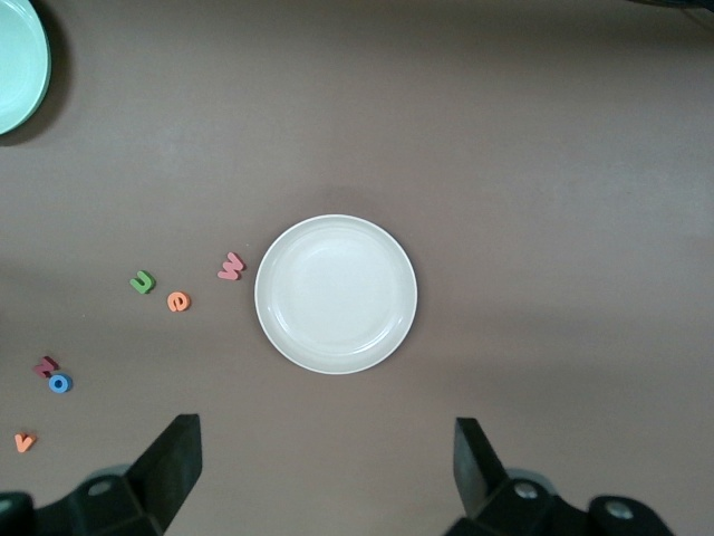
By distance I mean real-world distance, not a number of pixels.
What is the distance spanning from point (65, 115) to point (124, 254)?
0.612 feet

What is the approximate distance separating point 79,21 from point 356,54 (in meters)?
0.342

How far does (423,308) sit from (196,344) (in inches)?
11.91

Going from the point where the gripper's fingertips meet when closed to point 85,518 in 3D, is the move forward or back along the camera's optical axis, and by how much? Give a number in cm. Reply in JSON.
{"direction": "back", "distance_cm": 6.8}

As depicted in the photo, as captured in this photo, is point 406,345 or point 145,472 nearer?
point 145,472

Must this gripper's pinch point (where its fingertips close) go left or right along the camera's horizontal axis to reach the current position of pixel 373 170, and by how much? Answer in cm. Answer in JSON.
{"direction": "right", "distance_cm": 2.8}

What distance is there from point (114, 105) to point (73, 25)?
0.105 m

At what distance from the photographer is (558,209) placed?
53.9 cm

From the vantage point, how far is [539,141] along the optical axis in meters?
0.529

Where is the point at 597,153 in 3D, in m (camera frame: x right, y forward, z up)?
(0.294, 0.529, 0.143)

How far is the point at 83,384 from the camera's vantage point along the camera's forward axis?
0.583 metres

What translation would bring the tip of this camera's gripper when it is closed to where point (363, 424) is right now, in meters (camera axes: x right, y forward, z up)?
(0.016, 0.416, -0.149)

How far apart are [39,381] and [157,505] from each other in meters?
0.610

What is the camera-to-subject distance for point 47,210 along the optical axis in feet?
1.820

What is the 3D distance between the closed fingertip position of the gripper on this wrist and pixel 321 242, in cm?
39.0

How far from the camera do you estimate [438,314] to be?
55.8cm

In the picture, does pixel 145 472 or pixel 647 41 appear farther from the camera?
pixel 647 41

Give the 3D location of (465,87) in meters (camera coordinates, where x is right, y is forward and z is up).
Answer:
(0.129, 0.524, 0.222)

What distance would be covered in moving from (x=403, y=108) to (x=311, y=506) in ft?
1.784

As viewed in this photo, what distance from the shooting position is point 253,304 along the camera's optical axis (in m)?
0.563

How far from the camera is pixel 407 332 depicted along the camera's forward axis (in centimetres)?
56.1

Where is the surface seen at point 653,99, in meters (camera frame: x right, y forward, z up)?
(0.357, 0.520, 0.207)

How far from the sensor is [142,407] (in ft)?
1.919

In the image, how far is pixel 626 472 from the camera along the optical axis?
0.577 metres
